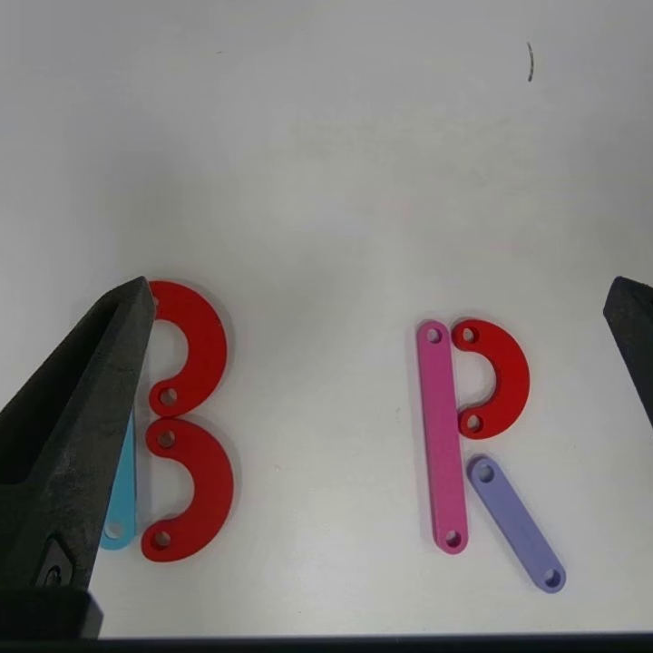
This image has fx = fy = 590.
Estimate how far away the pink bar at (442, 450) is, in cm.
33.2
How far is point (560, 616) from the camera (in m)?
0.335
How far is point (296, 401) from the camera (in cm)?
32.5
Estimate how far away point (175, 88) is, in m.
0.337
